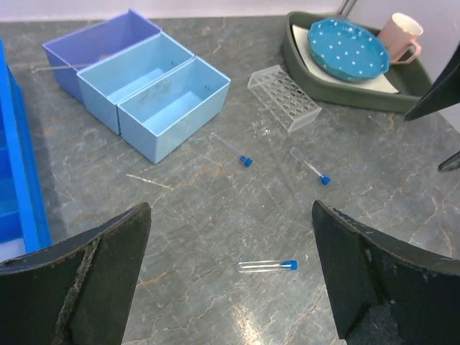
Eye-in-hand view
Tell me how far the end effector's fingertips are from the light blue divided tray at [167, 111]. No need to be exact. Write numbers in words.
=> Fourteen inches.
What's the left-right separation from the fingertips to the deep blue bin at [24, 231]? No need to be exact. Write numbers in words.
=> Left eight inches.
